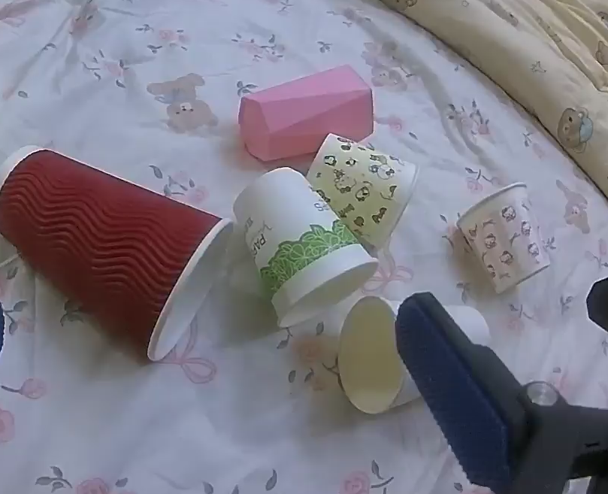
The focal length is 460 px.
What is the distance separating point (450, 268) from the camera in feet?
1.22

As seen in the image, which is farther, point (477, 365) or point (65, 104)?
point (65, 104)

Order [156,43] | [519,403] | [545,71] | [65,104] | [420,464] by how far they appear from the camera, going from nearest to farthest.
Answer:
1. [519,403]
2. [420,464]
3. [65,104]
4. [156,43]
5. [545,71]

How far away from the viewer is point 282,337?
0.30 meters

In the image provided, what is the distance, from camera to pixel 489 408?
0.08 meters

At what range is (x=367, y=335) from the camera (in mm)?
274

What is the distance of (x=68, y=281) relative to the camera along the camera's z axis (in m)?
0.22

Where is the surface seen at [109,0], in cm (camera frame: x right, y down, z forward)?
(-18.5, -24.0, 37.7)

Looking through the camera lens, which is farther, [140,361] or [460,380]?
[140,361]

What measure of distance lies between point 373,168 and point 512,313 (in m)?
0.19

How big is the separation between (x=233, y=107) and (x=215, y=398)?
239 millimetres

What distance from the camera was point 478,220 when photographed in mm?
361

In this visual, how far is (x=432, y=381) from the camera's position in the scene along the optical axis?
105 mm

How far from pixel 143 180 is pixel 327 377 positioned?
0.18 meters

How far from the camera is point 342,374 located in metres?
0.29

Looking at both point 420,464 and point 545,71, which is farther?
point 545,71

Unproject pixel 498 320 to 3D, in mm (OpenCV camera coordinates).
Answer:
(165, 66, 364)

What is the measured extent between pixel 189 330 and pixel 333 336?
9.7 cm

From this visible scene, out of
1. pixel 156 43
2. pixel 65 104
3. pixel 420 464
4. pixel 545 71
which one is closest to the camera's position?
pixel 420 464

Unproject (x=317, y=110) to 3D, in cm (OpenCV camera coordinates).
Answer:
(1.2, -10.1, 33.6)

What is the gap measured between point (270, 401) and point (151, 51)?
1.027ft

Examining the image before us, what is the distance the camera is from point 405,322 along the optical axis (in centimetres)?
12.0

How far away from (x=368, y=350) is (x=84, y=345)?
0.16m
